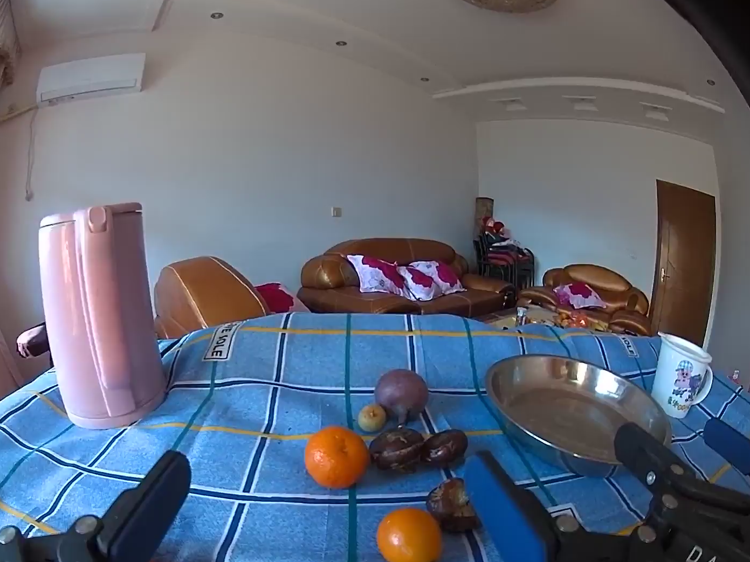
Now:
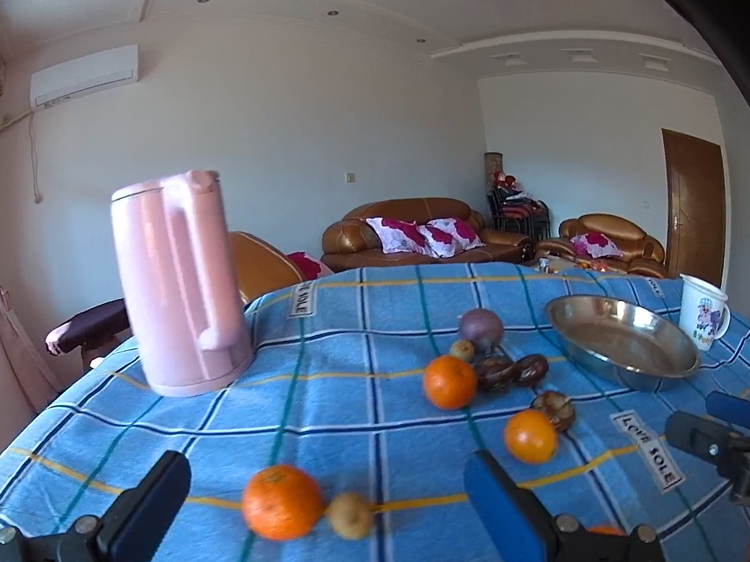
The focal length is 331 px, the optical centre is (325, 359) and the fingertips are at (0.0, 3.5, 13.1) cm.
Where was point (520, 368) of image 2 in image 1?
[430, 446]
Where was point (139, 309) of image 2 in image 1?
[55, 336]
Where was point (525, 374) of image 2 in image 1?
[435, 454]
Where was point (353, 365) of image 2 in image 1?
[252, 420]
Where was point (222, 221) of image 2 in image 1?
[114, 260]
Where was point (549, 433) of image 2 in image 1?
[430, 539]
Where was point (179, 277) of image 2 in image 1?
[84, 311]
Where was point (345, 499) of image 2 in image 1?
out of view
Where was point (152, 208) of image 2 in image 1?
[67, 240]
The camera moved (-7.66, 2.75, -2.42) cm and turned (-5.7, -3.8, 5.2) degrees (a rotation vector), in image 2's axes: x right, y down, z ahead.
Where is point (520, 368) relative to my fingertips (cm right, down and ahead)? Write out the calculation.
In image 1: (430, 446)
Lens distortion: too large to triangulate
Depth by eye: about 26.7 cm
Right of the camera: about 18.0 cm
Down from the camera: about 0.8 cm
From the fingertips = (right, down, depth) - fingertips = (18.0, 0.8, 26.7) - (0.0, 3.5, 13.1) = (18.0, -2.7, 13.6) cm
Between the fingers? no
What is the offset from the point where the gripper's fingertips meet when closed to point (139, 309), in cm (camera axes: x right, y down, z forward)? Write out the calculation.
In image 1: (55, 336)
Lens distortion: too large to triangulate
Depth by eye: about 29.6 cm
Right of the camera: about -18.9 cm
Down from the camera: about -5.1 cm
From the fingertips = (right, down, depth) - fingertips = (-18.9, -5.1, 29.6) - (0.0, 3.5, 13.1) = (-18.9, -8.6, 16.5) cm
Between the fingers? no
